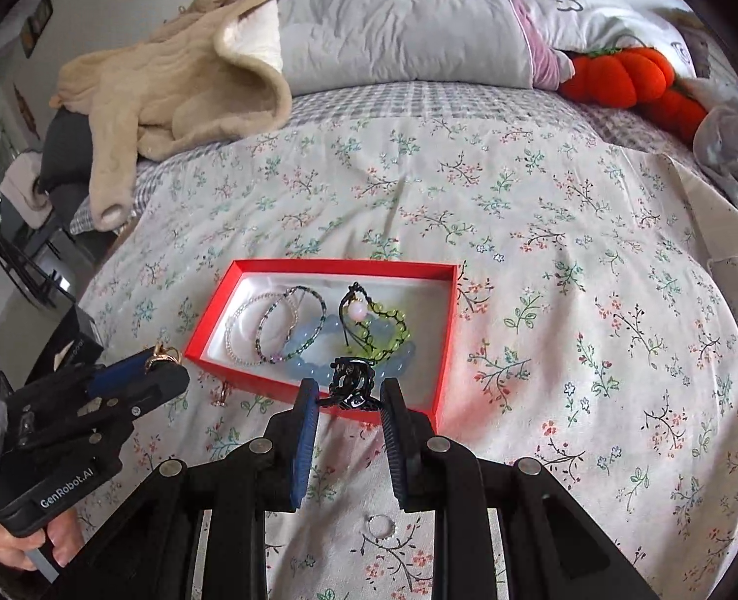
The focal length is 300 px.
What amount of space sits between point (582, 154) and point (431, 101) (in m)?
0.27

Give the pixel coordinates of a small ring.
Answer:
(381,525)

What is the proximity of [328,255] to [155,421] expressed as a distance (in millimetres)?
234

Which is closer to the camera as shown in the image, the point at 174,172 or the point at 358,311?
the point at 358,311

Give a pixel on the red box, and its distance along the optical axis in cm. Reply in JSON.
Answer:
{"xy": [446, 343], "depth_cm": 15.2}

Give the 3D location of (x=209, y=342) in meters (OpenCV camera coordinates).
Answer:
(-0.123, 0.032, 0.209)

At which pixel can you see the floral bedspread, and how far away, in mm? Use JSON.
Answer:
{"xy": [532, 224], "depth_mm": 272}

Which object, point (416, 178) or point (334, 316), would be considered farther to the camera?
point (416, 178)

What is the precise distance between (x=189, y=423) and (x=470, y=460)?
241mm

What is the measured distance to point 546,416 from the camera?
0.531ft

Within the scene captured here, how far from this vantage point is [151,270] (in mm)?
345

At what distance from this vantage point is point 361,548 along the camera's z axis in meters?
0.14

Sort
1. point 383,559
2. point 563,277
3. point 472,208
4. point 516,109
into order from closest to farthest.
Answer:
1. point 383,559
2. point 563,277
3. point 472,208
4. point 516,109

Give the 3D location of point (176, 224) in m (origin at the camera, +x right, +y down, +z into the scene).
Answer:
(-0.325, -0.131, 0.428)

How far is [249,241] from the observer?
1.107 ft

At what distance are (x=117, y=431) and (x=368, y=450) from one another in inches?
5.77

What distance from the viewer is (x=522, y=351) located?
0.20 m

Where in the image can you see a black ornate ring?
(351, 380)

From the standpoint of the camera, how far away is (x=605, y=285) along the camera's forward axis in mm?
207

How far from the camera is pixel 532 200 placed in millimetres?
311

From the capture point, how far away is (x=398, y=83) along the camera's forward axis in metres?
0.57
